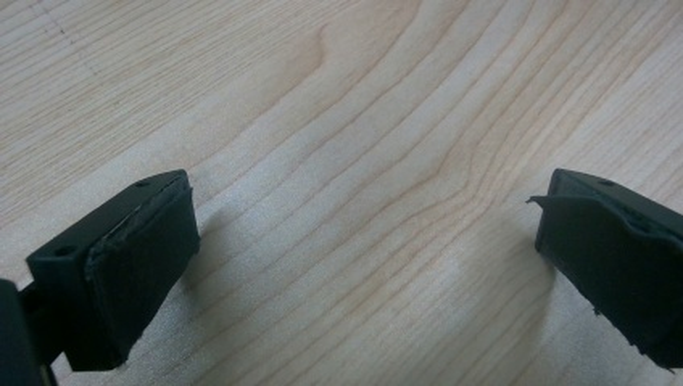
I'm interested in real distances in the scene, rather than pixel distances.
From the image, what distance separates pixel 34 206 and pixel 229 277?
62 millimetres

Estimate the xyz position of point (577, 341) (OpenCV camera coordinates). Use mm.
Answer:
(59, 37, 86)

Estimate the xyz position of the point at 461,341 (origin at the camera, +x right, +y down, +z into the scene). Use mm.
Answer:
(30, 37, 86)

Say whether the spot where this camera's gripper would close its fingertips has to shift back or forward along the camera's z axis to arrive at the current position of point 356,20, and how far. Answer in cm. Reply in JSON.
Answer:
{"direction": "forward", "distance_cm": 1.8}

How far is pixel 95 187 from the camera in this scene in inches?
4.00

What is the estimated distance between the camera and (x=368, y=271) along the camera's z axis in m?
0.093

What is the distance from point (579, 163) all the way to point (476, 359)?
66mm

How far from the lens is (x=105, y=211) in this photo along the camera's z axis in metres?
0.064

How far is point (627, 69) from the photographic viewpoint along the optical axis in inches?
4.64

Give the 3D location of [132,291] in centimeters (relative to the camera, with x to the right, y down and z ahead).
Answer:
(-3.7, 1.7, 6.1)

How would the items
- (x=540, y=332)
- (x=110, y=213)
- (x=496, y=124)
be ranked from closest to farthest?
(x=110, y=213)
(x=540, y=332)
(x=496, y=124)

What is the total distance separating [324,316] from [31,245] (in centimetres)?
8.3

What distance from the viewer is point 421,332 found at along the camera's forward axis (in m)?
0.087

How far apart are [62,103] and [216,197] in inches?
2.50

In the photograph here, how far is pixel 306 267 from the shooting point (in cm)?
9.3

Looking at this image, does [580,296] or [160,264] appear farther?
[580,296]

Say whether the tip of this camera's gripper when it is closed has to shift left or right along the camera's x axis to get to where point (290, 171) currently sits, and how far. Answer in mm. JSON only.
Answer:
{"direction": "left", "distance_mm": 20}

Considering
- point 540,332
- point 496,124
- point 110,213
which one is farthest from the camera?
point 496,124

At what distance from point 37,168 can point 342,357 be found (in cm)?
10.5

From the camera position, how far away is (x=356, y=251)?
0.095m

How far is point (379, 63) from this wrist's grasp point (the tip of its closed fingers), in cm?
4.2

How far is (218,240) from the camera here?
9.6 centimetres

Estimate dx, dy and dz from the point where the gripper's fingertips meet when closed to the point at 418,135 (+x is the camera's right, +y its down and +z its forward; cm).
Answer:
(1.9, -1.3, 0.0)

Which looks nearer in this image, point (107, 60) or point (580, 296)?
point (580, 296)

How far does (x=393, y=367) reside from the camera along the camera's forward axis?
0.084m

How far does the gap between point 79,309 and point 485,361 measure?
85mm

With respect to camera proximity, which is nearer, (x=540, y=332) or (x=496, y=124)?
(x=540, y=332)
